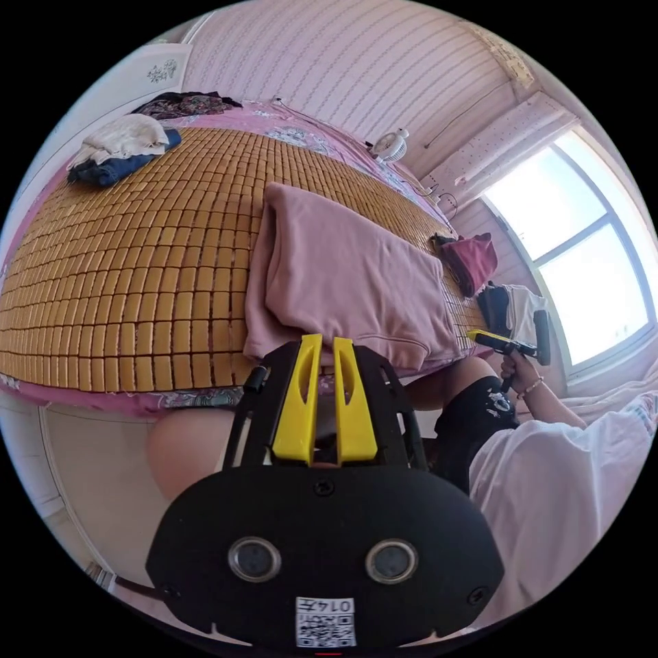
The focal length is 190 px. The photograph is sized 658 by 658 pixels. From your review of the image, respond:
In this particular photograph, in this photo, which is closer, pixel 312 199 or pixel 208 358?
pixel 208 358

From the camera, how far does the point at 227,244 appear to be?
222 mm

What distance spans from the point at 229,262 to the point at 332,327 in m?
0.16

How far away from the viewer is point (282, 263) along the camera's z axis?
22.8 centimetres

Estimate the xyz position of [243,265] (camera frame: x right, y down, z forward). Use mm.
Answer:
(-114, -89, 224)

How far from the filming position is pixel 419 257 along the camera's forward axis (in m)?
0.38

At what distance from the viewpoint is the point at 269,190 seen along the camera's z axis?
24.9 centimetres

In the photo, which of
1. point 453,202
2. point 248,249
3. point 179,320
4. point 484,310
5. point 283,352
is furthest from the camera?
point 453,202

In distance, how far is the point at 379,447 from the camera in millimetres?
62

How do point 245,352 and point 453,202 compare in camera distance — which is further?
point 453,202

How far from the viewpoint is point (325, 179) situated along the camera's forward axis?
43.4 centimetres

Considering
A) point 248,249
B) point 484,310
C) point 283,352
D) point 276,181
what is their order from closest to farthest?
point 283,352 → point 248,249 → point 276,181 → point 484,310

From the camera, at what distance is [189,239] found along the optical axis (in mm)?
196

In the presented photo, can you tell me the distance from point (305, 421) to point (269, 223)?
290mm

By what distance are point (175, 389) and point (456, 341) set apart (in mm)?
488

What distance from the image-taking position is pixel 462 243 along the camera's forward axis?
56.4cm

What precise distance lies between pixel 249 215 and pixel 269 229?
1.91 inches

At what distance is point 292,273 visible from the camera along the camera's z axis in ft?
0.74

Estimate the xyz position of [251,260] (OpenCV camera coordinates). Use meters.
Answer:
(-0.106, -0.098, 0.231)

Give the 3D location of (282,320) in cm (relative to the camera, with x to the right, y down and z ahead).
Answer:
(-5.6, -1.7, 21.4)

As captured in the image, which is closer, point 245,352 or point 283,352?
point 283,352

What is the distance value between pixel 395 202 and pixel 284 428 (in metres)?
0.82

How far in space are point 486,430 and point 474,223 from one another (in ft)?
5.88
